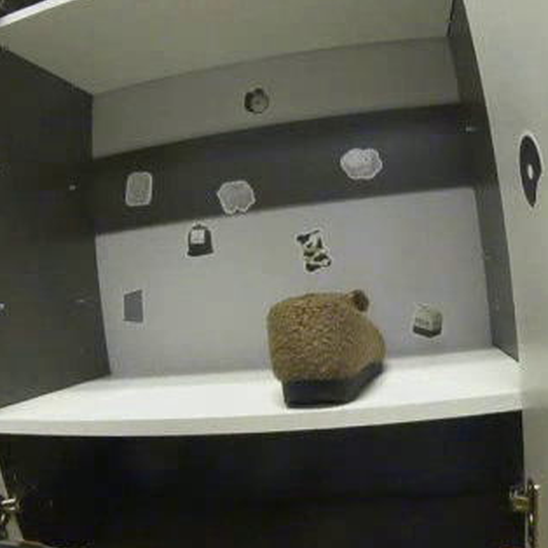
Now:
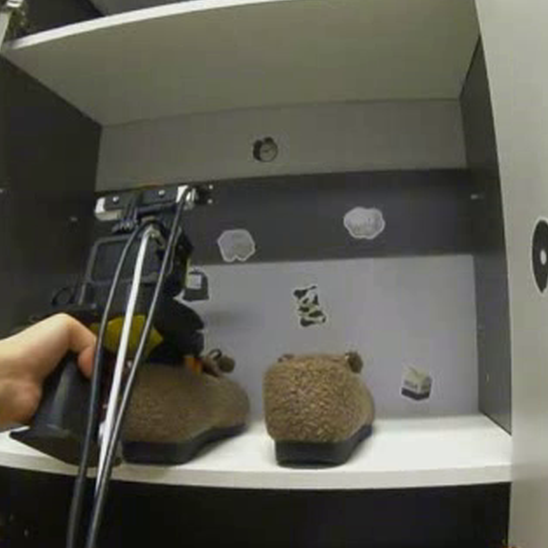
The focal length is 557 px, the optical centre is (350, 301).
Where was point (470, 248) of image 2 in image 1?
[469, 181]
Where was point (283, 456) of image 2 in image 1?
[291, 397]
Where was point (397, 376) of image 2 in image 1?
[407, 314]
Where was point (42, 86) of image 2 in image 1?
[27, 62]
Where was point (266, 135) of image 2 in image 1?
[255, 87]
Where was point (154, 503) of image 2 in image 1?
[172, 457]
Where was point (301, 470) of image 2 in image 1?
[311, 410]
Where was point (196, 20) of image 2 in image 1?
out of view
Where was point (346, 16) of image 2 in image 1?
out of view
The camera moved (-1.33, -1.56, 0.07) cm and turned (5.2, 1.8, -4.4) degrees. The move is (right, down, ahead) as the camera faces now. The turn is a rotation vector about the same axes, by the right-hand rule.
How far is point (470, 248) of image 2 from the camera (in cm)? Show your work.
Match in image 1: (469, 181)
Lens distortion: too large to triangulate
Depth ~ 68.4 cm
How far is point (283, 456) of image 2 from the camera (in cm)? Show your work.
Match in image 1: (291, 397)
Lens distortion: too large to triangulate
Depth ~ 40.0 cm
